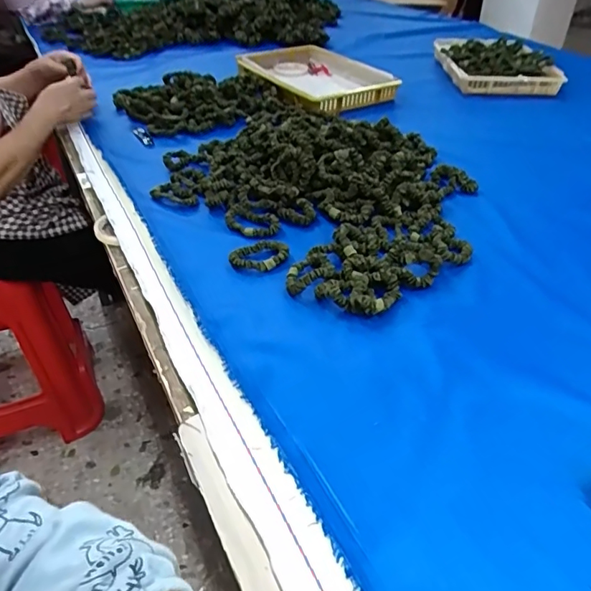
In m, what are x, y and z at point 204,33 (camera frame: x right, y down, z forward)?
(-0.364, -1.042, 2.040)

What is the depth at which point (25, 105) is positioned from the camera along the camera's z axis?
47.14 inches

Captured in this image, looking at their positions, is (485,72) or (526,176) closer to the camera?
(526,176)

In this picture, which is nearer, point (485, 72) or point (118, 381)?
point (485, 72)

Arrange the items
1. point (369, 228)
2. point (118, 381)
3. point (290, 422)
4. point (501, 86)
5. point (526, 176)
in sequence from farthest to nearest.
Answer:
point (118, 381) → point (501, 86) → point (526, 176) → point (369, 228) → point (290, 422)

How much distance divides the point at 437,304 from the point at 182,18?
6.674 feet

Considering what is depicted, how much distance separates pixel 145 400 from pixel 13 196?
2.354 ft

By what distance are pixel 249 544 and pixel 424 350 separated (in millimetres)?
277

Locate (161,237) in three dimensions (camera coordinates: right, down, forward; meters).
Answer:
(-0.197, -0.085, 0.757)

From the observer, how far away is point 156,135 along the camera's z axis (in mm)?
1107

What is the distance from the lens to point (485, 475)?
1.455 ft

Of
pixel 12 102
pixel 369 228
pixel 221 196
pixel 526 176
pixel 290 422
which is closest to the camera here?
pixel 290 422

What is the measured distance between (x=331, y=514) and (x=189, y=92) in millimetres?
1087

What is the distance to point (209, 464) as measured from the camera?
43.9 cm

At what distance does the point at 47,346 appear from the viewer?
128.5cm

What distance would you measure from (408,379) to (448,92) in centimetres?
114.3

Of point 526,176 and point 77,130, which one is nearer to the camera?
point 526,176

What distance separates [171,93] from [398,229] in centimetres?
80.8

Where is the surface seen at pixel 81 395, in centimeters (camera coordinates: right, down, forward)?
(-60.2, 28.1, 144.2)

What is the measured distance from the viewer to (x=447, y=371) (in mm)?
536

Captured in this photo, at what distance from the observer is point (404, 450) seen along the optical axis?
0.457 meters

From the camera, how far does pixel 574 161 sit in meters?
1.010

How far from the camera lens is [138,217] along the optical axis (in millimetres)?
779
